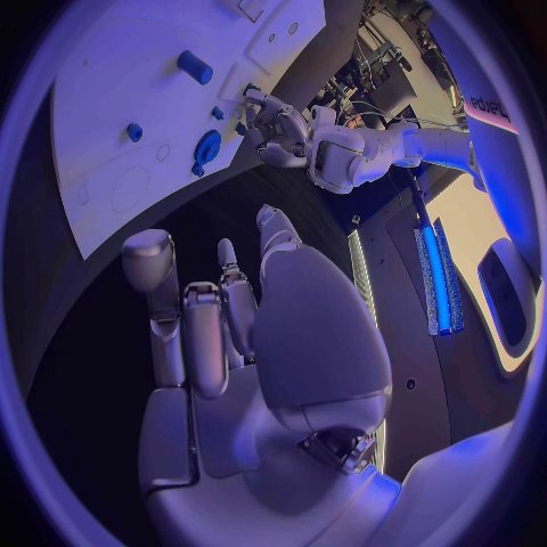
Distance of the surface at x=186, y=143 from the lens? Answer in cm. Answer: 19.2
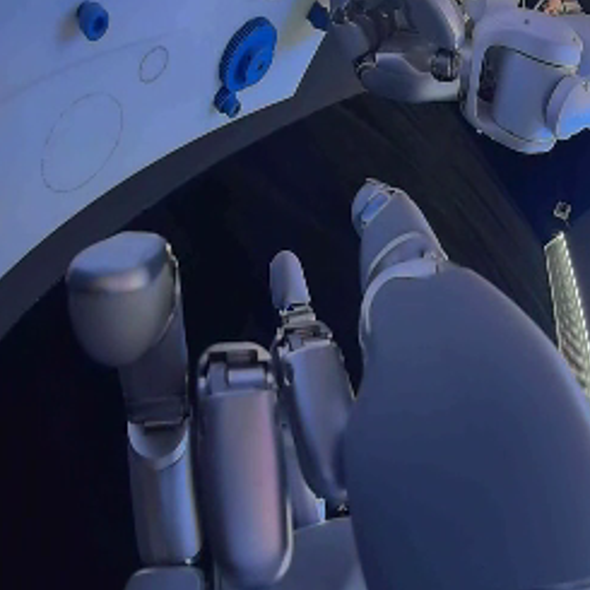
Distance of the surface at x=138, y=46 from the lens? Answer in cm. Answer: 18.1
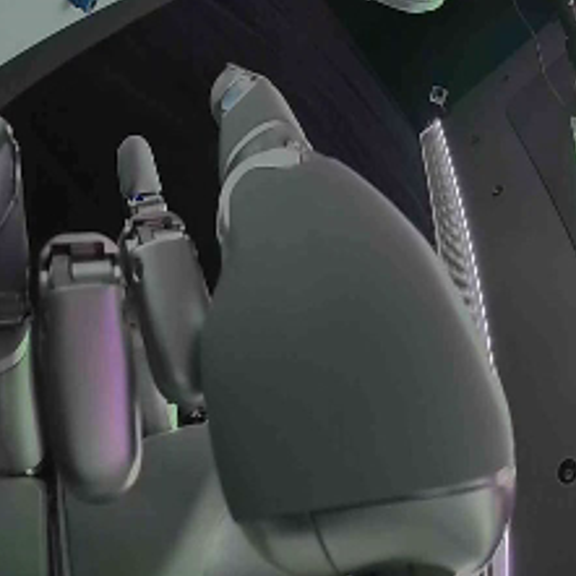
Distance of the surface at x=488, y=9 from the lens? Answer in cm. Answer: 210.2
